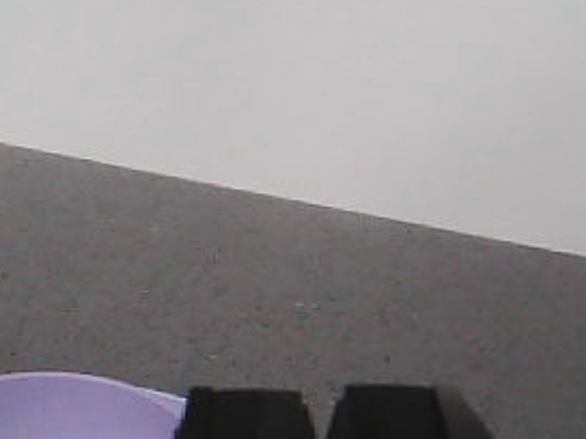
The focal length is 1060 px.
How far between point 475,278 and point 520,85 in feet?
0.42

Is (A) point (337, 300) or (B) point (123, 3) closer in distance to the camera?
(A) point (337, 300)

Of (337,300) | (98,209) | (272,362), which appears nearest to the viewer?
(272,362)

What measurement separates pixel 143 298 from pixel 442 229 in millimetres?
224

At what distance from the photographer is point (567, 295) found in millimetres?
661

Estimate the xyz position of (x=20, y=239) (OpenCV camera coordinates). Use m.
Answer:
(-0.167, 0.012, 0.665)

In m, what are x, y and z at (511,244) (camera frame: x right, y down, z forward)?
(0.148, 0.017, 0.720)

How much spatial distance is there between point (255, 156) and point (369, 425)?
649 millimetres

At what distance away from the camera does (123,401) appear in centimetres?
42.8

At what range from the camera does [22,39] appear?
0.76 metres

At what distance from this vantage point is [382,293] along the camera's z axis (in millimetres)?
643

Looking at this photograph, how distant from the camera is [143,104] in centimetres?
75.7

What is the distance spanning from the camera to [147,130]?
0.76 meters

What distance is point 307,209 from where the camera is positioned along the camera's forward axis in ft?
2.43

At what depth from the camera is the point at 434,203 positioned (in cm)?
72.8

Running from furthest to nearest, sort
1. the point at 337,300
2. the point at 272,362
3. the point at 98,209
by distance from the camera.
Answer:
the point at 98,209
the point at 337,300
the point at 272,362

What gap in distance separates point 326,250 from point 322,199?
7.0cm

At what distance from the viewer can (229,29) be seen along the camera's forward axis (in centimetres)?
71.8

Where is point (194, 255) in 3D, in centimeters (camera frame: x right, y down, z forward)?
(-6.0, 2.2, 66.8)

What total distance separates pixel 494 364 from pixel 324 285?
0.12 metres

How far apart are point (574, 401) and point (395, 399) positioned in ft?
1.56

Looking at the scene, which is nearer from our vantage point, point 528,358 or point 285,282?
point 528,358

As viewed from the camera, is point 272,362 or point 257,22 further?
point 257,22
